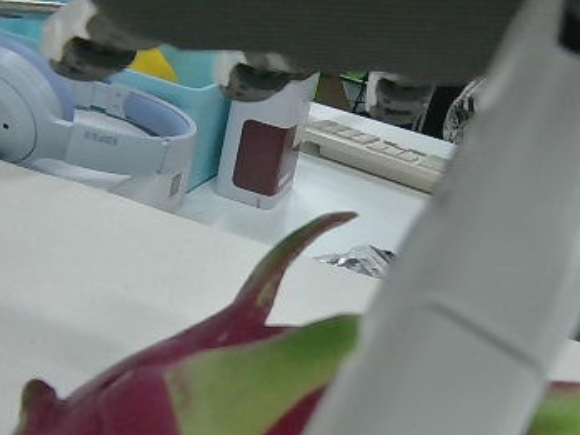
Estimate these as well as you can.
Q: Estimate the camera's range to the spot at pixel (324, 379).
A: 131 millimeters
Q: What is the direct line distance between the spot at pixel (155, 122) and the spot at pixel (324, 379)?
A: 514 millimeters
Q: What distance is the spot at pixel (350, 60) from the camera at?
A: 103 millimeters
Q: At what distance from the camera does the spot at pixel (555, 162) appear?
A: 69 millimeters
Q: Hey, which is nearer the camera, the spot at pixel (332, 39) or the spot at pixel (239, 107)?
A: the spot at pixel (332, 39)
